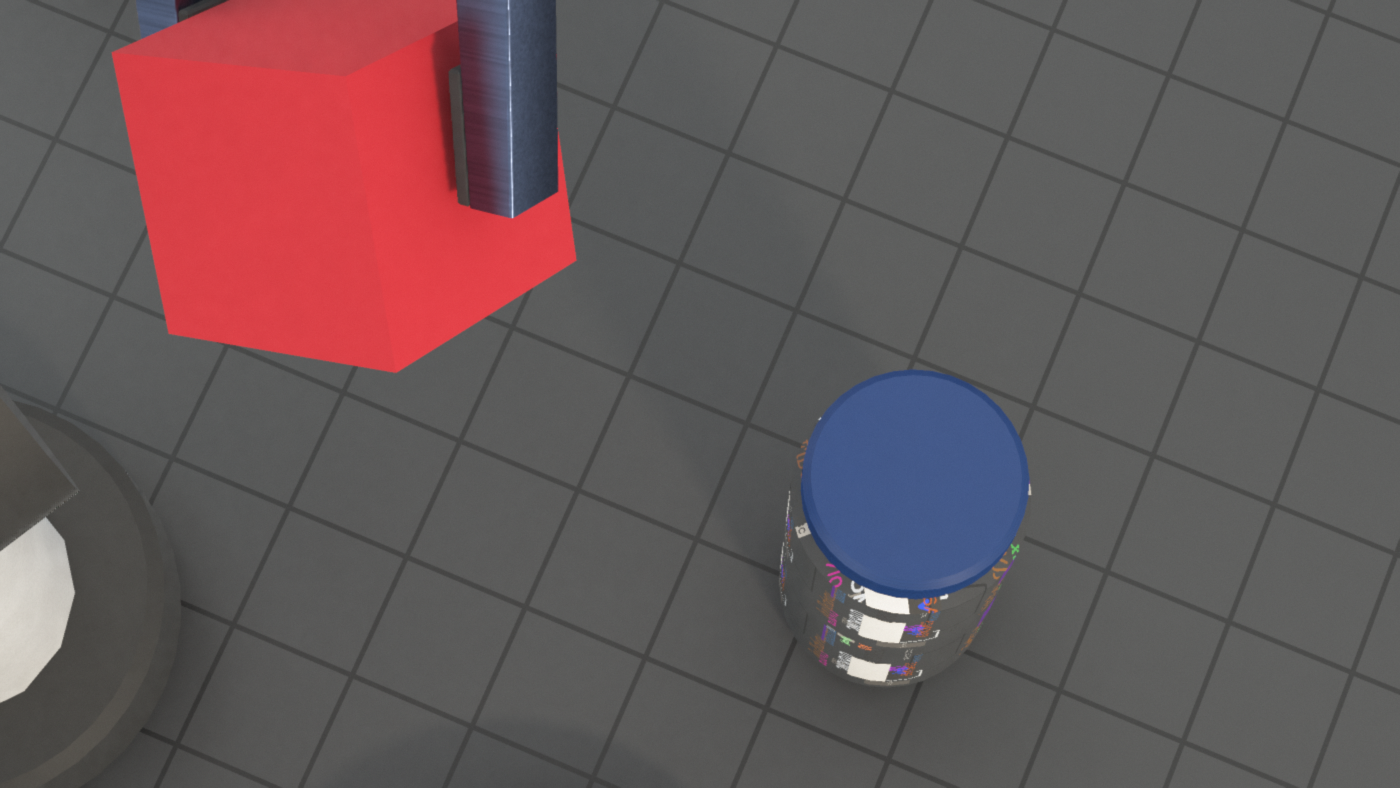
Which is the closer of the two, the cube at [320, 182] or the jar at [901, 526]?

the cube

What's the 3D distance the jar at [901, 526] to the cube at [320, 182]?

0.266 m

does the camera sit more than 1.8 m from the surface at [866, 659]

no

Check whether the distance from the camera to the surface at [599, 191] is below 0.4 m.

no

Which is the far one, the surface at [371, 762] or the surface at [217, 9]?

the surface at [371, 762]

